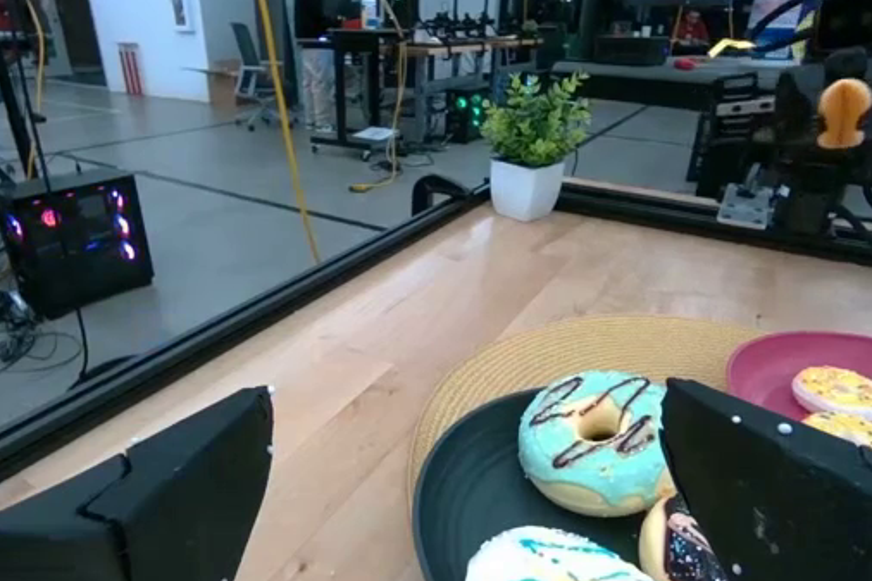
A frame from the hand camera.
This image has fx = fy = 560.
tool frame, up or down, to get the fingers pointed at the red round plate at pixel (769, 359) You'd move down.
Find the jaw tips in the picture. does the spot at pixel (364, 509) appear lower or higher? The spot at pixel (364, 509) is lower in the picture.
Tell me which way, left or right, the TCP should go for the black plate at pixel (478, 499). Right for the black plate at pixel (478, 499).
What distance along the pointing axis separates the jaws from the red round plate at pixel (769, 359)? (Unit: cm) I'd say 24.6cm.
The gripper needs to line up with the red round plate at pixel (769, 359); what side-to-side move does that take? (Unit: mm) Just about 234mm to the right.
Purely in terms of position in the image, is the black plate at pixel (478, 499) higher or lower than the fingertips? In the image, the black plate at pixel (478, 499) appears lower than the fingertips.
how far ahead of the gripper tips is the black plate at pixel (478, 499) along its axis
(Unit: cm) Something like 12.7cm.
